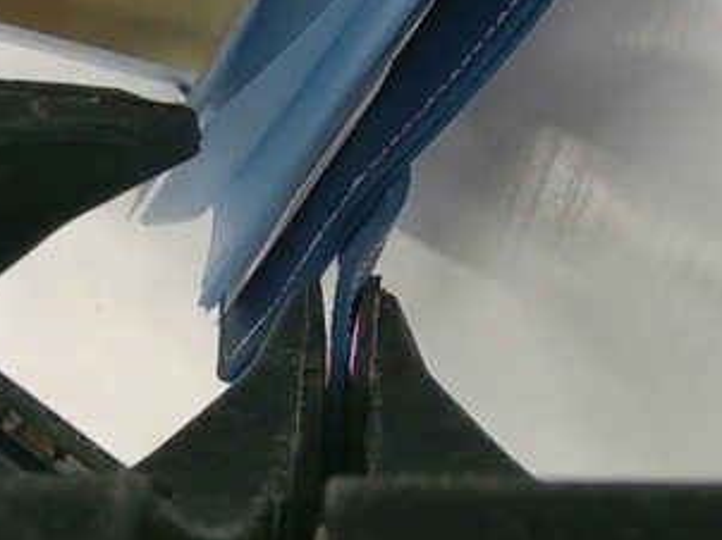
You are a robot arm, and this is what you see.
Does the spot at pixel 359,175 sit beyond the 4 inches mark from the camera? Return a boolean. true
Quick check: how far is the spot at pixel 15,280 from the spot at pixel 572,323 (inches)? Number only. 7.2
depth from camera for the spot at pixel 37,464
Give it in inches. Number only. 13.1
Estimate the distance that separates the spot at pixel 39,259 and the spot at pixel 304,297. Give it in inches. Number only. 6.9
